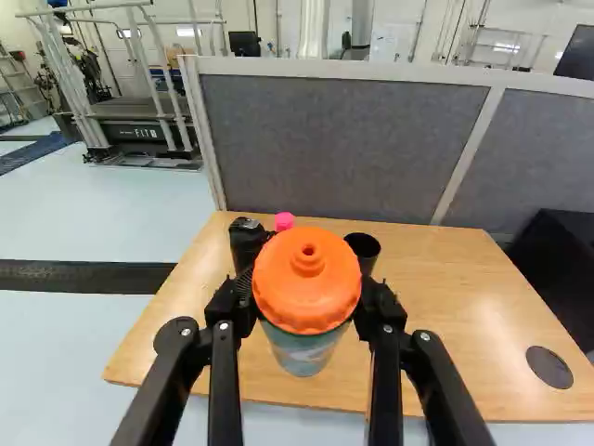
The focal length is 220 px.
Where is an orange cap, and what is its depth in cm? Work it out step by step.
Location: (306, 282)
Endpoints: (252, 280), (360, 280)
Span in pixels = 360 - 252 = 108 px
True span ≈ 6.4 cm
Depth = focal length · true span / span in pixels = 220 · 6.4 / 108 = 13.0 cm
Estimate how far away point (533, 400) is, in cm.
41.2
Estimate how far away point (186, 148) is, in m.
2.51
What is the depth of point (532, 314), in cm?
56.3
